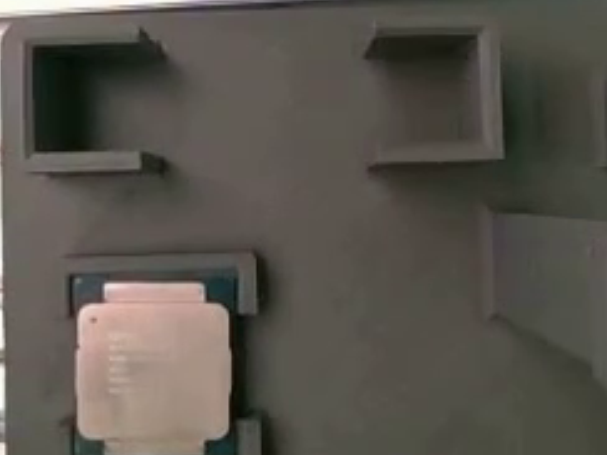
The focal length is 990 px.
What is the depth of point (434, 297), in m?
0.29
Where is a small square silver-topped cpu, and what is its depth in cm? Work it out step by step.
Location: (150, 351)
Edges: (75, 371), (230, 371)
Size in pixels = 230 − 75 = 155 px
Physical size ≈ 4.3 cm
Distance from the camera = focal length × physical size / size in pixels = 990 × 4.3 / 155 = 27.5 cm
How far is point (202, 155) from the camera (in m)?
0.29
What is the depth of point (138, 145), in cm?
29.3
